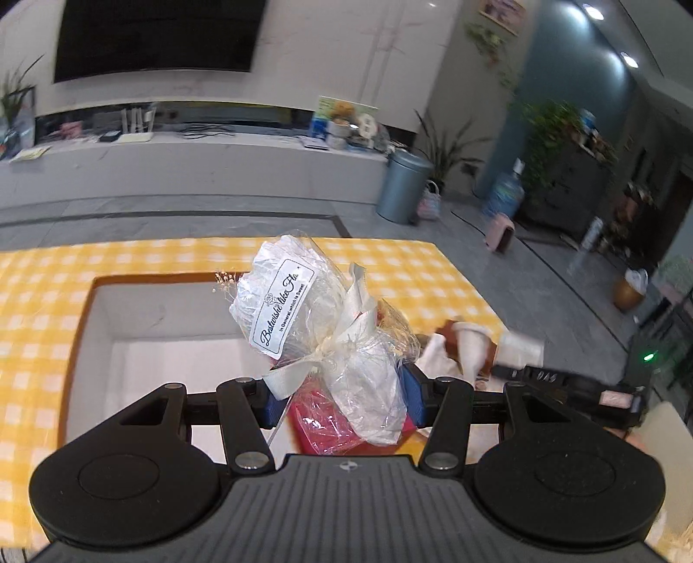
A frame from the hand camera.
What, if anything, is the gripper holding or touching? The gripper is holding a bundle wrapped in clear plastic and tied with a whitish ribbon.
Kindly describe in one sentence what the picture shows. A black gripper holds a plastic-wrapped bundle above a table with a yellow and white checked cloth and a white box, in a room with a wall-mounted screen and plants in the background.
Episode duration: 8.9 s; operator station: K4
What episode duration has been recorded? The recorded episode duration is 8.9 seconds.
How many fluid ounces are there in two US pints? There are 32 US fluid ounces in two US pints.
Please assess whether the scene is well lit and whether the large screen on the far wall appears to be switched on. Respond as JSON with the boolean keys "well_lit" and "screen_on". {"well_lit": true, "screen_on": false}
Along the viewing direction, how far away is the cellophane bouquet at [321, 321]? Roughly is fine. 0.13 metres
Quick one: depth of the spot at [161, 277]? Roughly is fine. 0.32 metres
